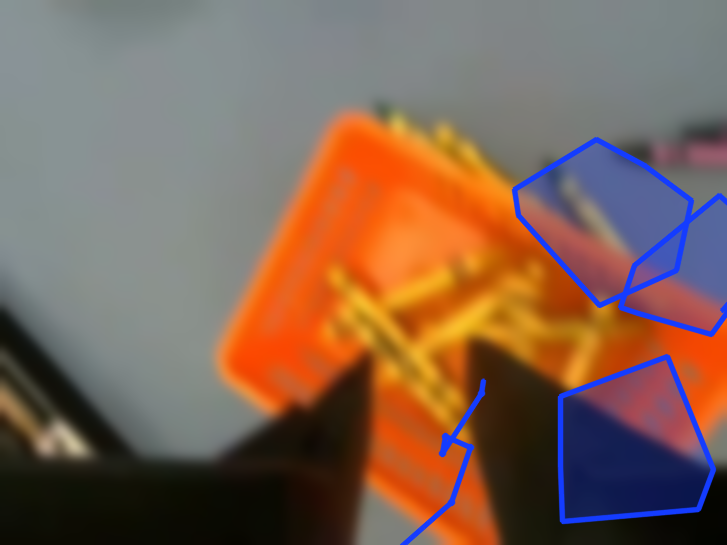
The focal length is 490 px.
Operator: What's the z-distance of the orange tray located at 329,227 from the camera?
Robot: 0.202 meters
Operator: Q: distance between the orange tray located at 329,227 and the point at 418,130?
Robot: 0.061 meters
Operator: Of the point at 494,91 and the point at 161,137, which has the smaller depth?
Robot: the point at 494,91
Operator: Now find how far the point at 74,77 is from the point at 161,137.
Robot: 0.069 meters
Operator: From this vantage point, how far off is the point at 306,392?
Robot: 0.205 meters
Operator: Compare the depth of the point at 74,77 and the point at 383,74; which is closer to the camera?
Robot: the point at 383,74
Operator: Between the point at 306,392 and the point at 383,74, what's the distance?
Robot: 0.147 meters
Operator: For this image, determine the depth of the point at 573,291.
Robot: 0.205 meters
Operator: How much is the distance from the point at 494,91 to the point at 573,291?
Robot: 0.092 meters
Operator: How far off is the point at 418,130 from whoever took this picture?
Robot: 0.219 meters
